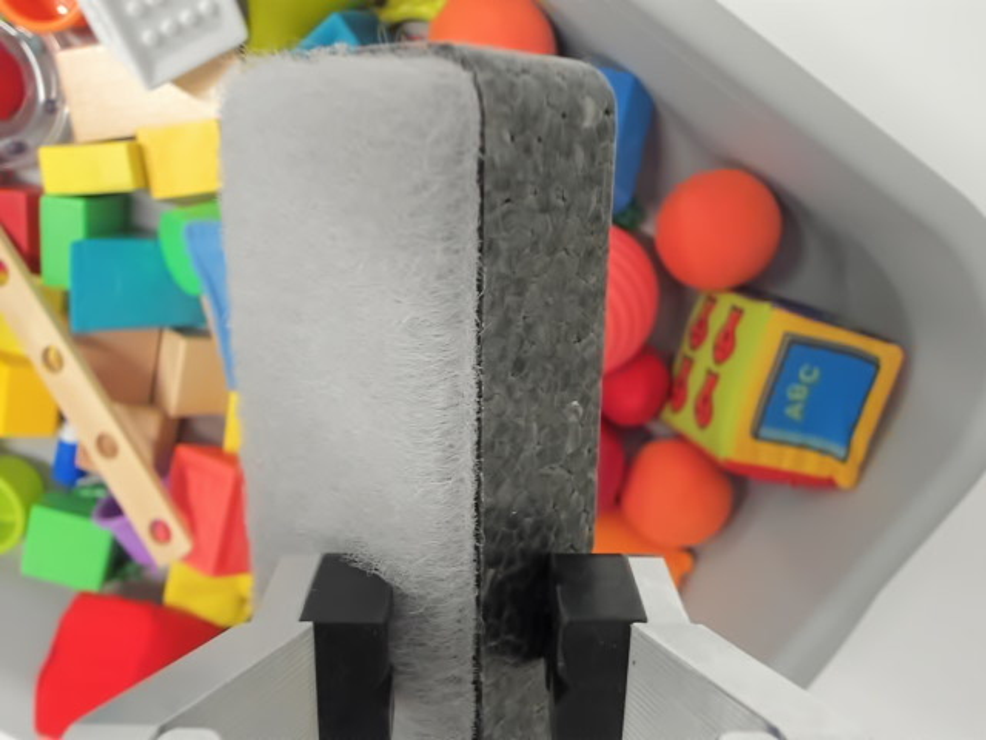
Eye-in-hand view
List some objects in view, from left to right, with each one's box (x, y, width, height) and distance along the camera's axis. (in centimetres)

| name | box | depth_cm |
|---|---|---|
| green toy block | [22, 493, 100, 97] | 44.7 |
| red toy block | [35, 594, 187, 143] | 43.9 |
| yellow toy block | [39, 140, 107, 56] | 37.8 |
| green toy block | [40, 194, 91, 94] | 38.3 |
| blue toy block | [71, 237, 134, 96] | 38.4 |
| yellow toy block | [137, 120, 83, 79] | 38.5 |
| green toy block | [159, 200, 61, 96] | 37.9 |
| yellow toy block | [163, 563, 90, 64] | 45.9 |
| red toy block | [169, 444, 82, 133] | 39.4 |
| blue toy block | [297, 11, 90, 40] | 32.2 |
| red ball | [598, 422, 29, 90] | 40.4 |
| blue toy block | [599, 68, 54, 146] | 36.4 |
| red ball | [602, 347, 68, 80] | 40.7 |
| red ball | [604, 227, 55, 146] | 35.9 |
| orange ball | [621, 439, 112, 108] | 41.4 |
| orange ball | [655, 170, 128, 120] | 37.7 |
| alphabet toy cube | [662, 293, 241, 196] | 36.4 |

